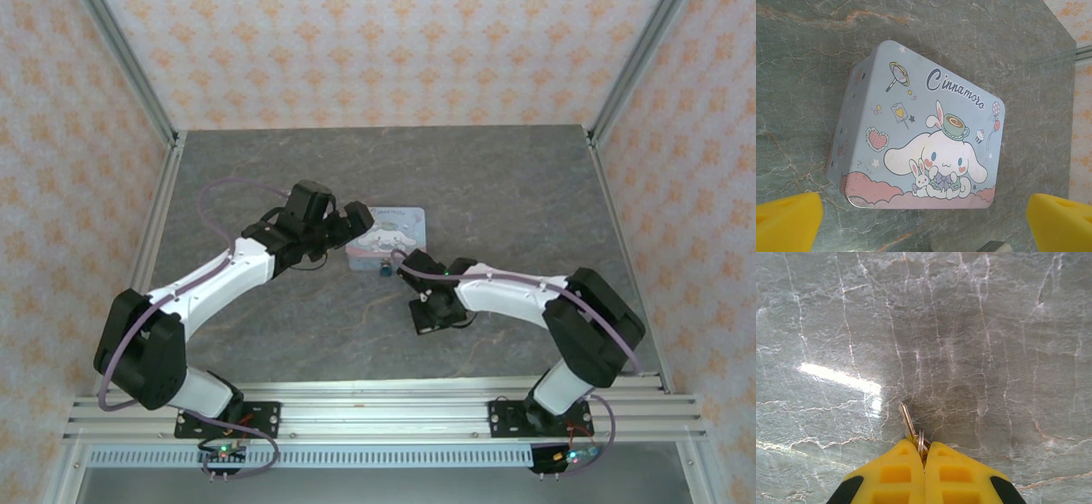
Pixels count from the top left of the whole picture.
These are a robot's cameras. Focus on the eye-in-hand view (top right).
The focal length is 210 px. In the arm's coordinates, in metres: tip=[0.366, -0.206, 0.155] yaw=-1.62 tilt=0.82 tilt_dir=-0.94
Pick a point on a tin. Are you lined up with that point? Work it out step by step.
Tin: pixel (918, 136)
Spot straight below the gripper: (864, 178)
Offset right in the image: about 0.048 m
Offset up in the image: about 0.028 m
Image right, in the arm's axes = (cos(yaw), sin(yaw)) = (cos(-1.62), sin(-1.62)) = (-0.049, -0.999)
Image up, in the arm's axes = (-sin(yaw), cos(yaw)) = (0.999, -0.049)
Move = offset right * image right + offset up * image up = 0.048 * (-0.049, -0.999) + 0.028 * (0.999, -0.049) = (0.026, -0.049) m
New position = tip + move = (0.366, -0.206) + (0.026, -0.049) = (0.392, -0.255) m
Length of the move = sqrt(0.026^2 + (-0.049)^2) = 0.055 m
Lined up (within 0.02 m)? 0.055 >= 0.02, so no
